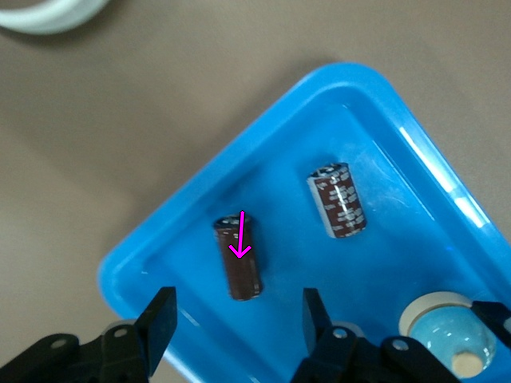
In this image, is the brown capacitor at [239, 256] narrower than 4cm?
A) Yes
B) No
A
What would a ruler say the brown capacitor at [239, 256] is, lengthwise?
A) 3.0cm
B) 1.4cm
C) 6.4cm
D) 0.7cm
C
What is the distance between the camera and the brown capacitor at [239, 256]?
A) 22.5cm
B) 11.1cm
A
